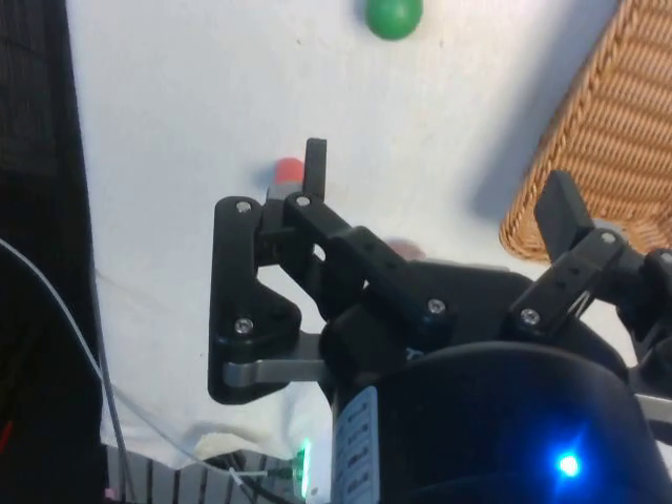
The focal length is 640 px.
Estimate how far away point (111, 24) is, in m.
0.514
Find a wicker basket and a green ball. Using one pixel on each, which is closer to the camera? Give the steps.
Wicker basket: at (607, 137), depth ≈ 54.4 cm
Green ball: at (393, 20), depth ≈ 46.1 cm
Depths: 46.1 < 54.4
Closer to the camera: green ball
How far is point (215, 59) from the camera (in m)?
0.528
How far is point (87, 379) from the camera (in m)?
1.186
